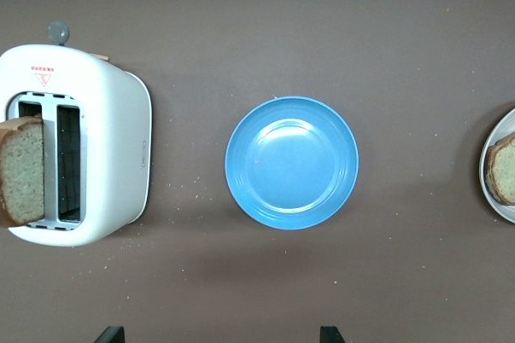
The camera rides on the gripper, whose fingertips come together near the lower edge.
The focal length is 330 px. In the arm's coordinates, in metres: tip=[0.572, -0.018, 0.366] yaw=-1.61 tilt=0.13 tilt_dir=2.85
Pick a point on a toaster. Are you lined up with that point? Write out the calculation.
Toaster: pixel (92, 104)
Where the gripper would land: (245, 198)
Gap right in the image: about -0.156 m
Gap up in the image: about 0.131 m
Image right, in the arm's axes = (cos(yaw), sin(yaw)) = (cos(-1.61), sin(-1.61)) = (-0.039, -0.999)
Image up, in the arm's axes = (-sin(yaw), cos(yaw)) = (0.999, -0.039)
Move = gap right * image right + gap up * image up = -0.156 * (-0.039, -0.999) + 0.131 * (0.999, -0.039) = (0.137, 0.151) m
Target = tip + move = (0.572, -0.018) + (0.137, 0.151) = (0.709, 0.133) m
Length of the move = sqrt(0.137^2 + 0.151^2) = 0.204 m
Lined up (within 0.02 m)? 0.204 >= 0.02, so no
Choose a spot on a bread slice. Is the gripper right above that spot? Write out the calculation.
Bread slice: pixel (8, 148)
Where the gripper would land: (245, 198)
Gap right in the image: about -0.215 m
Gap up in the image: about 0.088 m
Image right, in the arm's axes = (cos(yaw), sin(yaw)) = (cos(-1.61), sin(-1.61)) = (-0.039, -0.999)
Image up, in the arm's axes = (-sin(yaw), cos(yaw)) = (0.999, -0.039)
Move = gap right * image right + gap up * image up = -0.215 * (-0.039, -0.999) + 0.088 * (0.999, -0.039) = (0.096, 0.211) m
Target = tip + move = (0.572, -0.018) + (0.096, 0.211) = (0.668, 0.193) m
Length of the move = sqrt(0.096^2 + 0.211^2) = 0.232 m
Lined up (within 0.02 m)? 0.232 >= 0.02, so no
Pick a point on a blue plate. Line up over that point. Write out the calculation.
Blue plate: pixel (291, 161)
Where the gripper would land: (245, 198)
Gap right in the image: about 0.071 m
Gap up in the image: about 0.055 m
Image right, in the arm's axes = (cos(yaw), sin(yaw)) = (cos(-1.61), sin(-1.61)) = (-0.039, -0.999)
Image up, in the arm's axes = (-sin(yaw), cos(yaw)) = (0.999, -0.039)
Move = gap right * image right + gap up * image up = 0.071 * (-0.039, -0.999) + 0.055 * (0.999, -0.039) = (0.052, -0.073) m
Target = tip + move = (0.572, -0.018) + (0.052, -0.073) = (0.624, -0.091) m
Length of the move = sqrt(0.052^2 + (-0.073)^2) = 0.090 m
Lined up before the move (within 0.02 m)? 0.090 >= 0.02, so no
